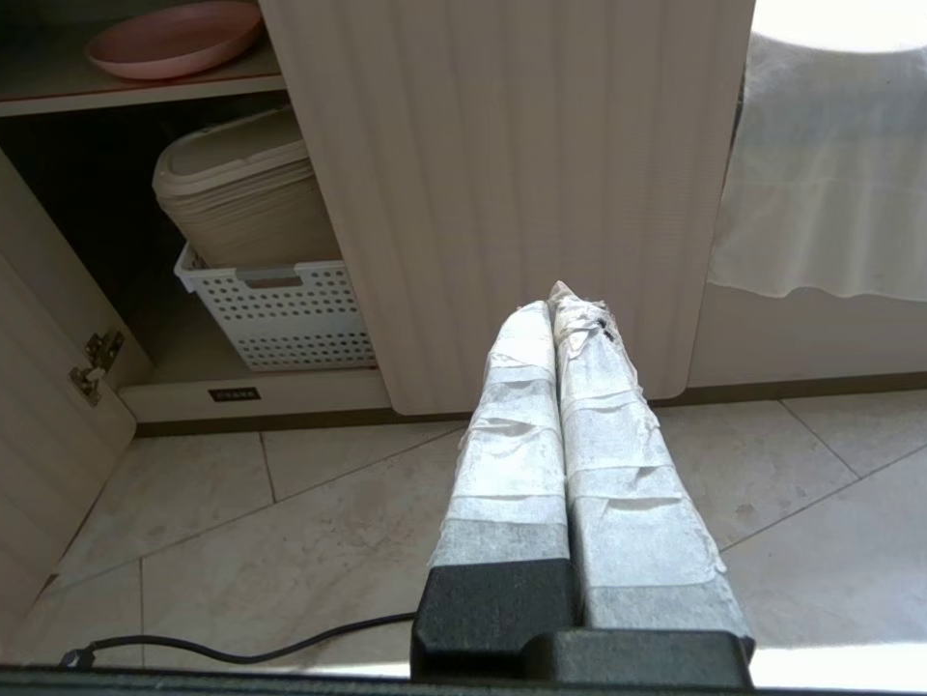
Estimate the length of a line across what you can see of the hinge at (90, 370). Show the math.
Actual size ≈ 9.2 cm
Endpoints: (81, 394), (107, 332)
Apparent size = √((107 - 81)² + (394 - 332)²) = 67 px
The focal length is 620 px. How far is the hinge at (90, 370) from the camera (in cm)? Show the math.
Depth = focal length · actual size / apparent size = 620 · 9.2 / 67 = 85.1 cm
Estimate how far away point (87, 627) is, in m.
0.751
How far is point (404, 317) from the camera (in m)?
0.750
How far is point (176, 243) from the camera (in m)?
1.119
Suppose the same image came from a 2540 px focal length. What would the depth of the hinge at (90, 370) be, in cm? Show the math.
Depth = focal length · actual size / apparent size = 2540 · 9.2 / 67 = 348.8 cm
